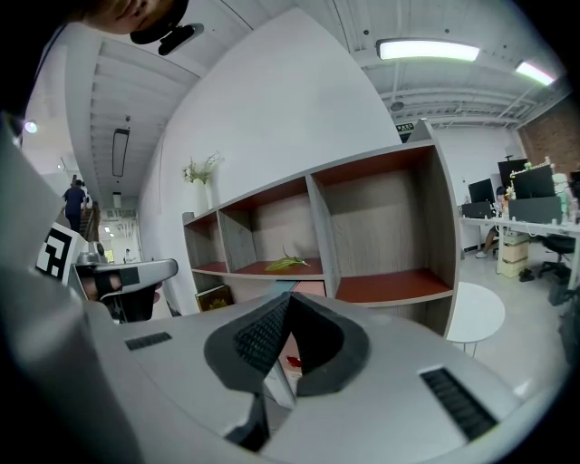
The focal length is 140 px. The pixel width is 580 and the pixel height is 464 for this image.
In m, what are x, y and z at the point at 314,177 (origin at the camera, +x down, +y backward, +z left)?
(-0.106, -0.274, -0.044)

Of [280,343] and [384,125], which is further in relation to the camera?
[384,125]

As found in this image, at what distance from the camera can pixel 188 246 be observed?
1.681ft

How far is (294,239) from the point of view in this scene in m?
0.428

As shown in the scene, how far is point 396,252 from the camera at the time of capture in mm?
296

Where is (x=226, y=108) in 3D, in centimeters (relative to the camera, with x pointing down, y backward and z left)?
(-63.5, -54.1, 36.0)

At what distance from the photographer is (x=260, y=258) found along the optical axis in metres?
0.487

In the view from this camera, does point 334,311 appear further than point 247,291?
No

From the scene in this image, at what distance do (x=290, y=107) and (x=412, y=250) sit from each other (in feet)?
1.942

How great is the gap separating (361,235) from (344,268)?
102mm

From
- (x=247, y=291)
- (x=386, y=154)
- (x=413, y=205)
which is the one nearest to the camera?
(x=386, y=154)

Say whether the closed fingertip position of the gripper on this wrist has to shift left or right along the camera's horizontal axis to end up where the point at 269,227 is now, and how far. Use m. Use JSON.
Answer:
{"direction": "left", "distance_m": 0.076}

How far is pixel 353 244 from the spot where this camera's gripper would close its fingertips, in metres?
0.288

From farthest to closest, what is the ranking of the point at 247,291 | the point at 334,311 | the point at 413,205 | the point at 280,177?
1. the point at 247,291
2. the point at 280,177
3. the point at 413,205
4. the point at 334,311

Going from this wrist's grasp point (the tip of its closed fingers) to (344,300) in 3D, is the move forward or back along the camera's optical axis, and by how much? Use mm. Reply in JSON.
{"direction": "forward", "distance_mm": 140}

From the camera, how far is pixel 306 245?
0.411m

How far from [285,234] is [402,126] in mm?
2891

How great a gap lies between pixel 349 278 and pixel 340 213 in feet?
0.583

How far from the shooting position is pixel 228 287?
0.581 m

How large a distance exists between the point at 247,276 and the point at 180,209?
881 millimetres

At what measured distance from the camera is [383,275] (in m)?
0.305

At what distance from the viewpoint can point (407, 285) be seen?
225 millimetres

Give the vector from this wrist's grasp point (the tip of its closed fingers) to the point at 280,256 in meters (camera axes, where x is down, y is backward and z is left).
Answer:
(0.047, -0.347, 0.038)

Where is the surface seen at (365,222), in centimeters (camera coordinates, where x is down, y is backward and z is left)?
(-1.3, -32.5, -18.4)

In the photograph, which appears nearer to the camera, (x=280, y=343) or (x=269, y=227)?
(x=280, y=343)

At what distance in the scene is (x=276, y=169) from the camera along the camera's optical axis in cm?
43.9

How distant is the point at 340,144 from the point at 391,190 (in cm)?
19.0
